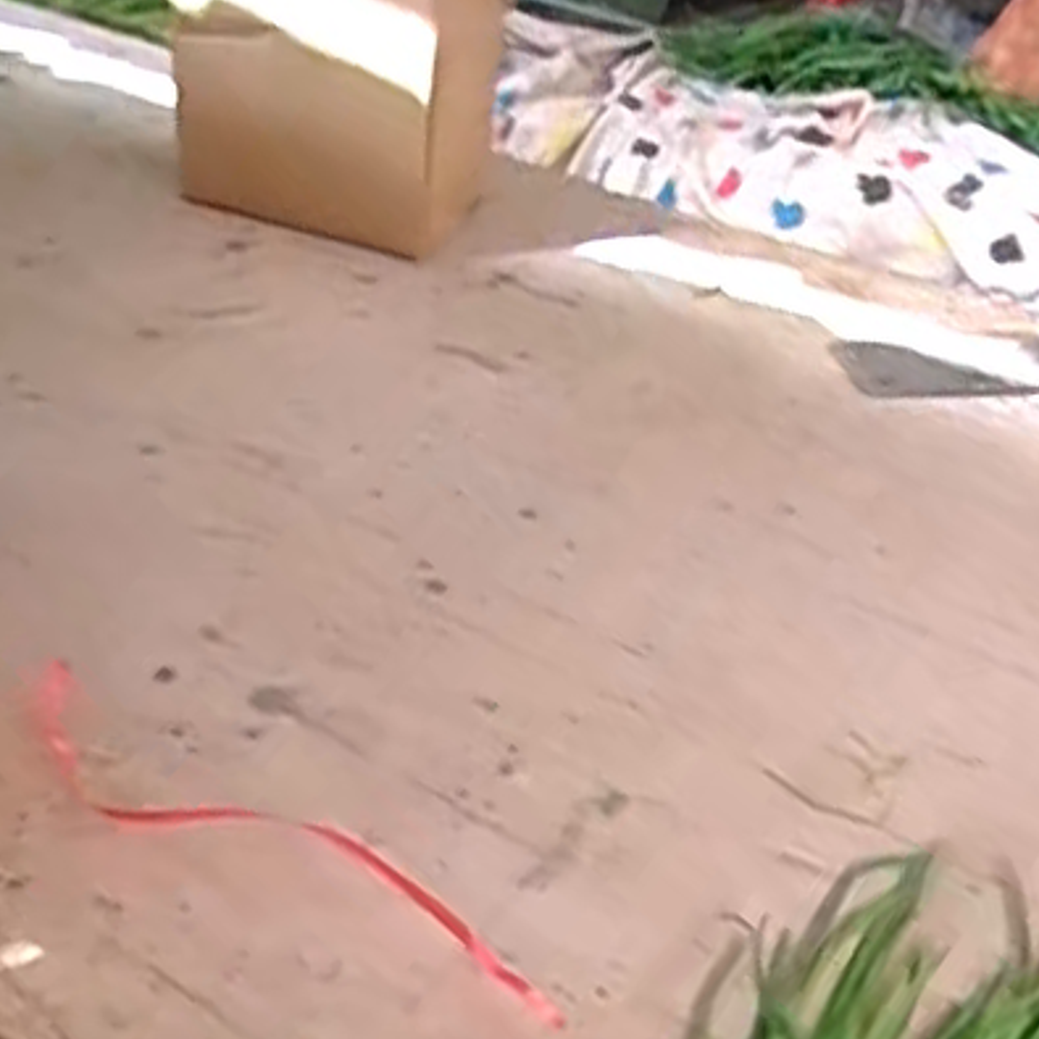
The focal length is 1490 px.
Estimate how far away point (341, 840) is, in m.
0.625
